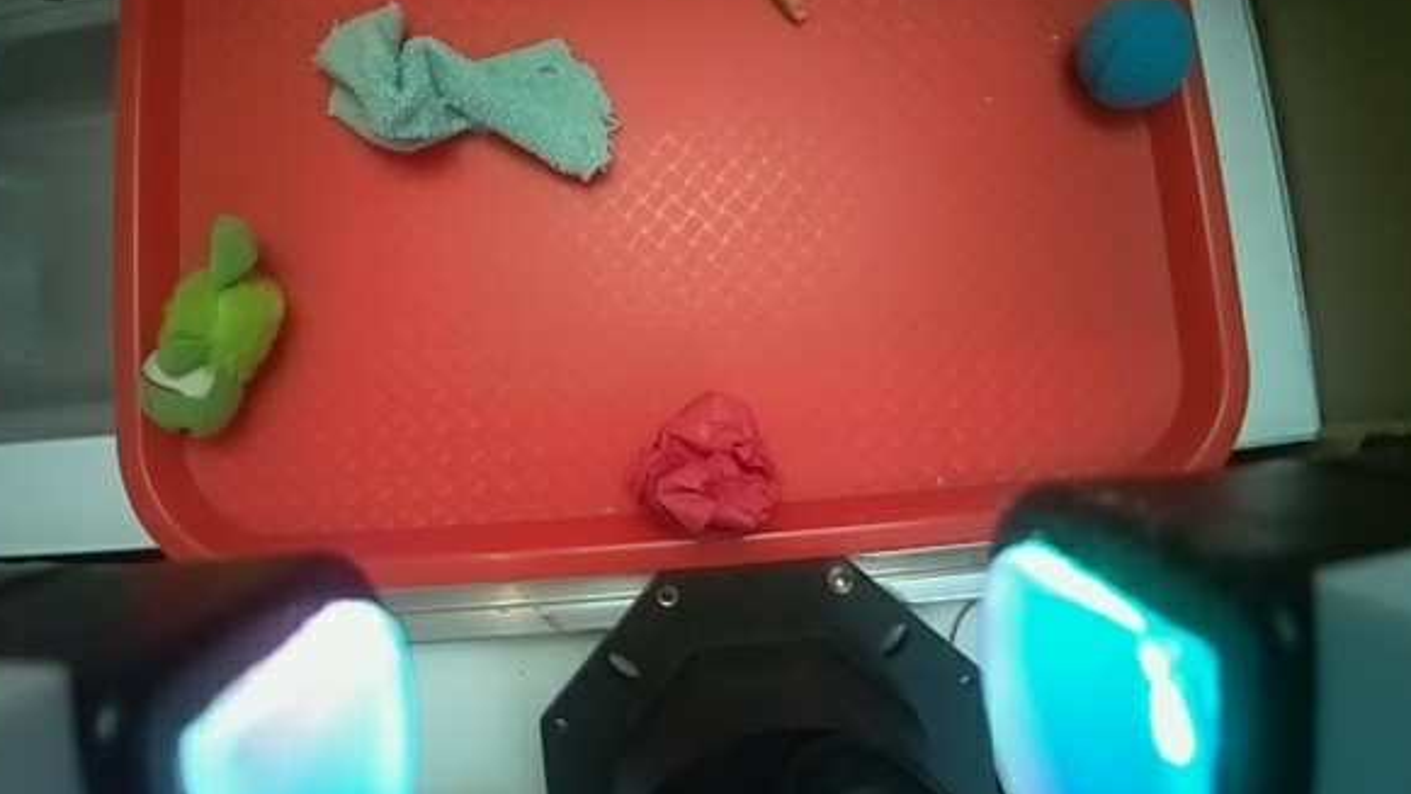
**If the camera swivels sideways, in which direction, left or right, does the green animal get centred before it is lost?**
left

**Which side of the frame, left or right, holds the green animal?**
left

